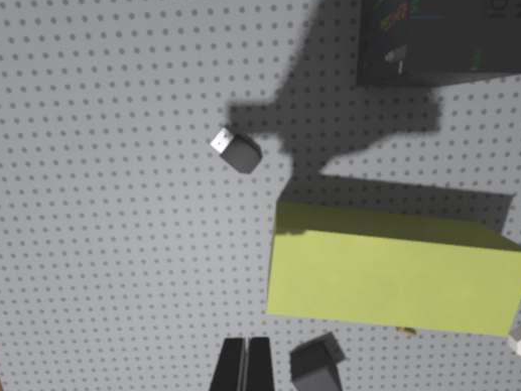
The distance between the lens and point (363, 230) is 0.18 metres.
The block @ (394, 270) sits 0.17 metres from the camera.
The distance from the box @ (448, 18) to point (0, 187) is 0.29 metres.
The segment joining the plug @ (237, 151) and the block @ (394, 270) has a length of 0.12 metres.
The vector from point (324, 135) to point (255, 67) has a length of 0.06 metres.
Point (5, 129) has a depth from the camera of 0.22 metres.
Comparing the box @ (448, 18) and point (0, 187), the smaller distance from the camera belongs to the box @ (448, 18).
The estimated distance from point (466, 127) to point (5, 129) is 0.31 metres.
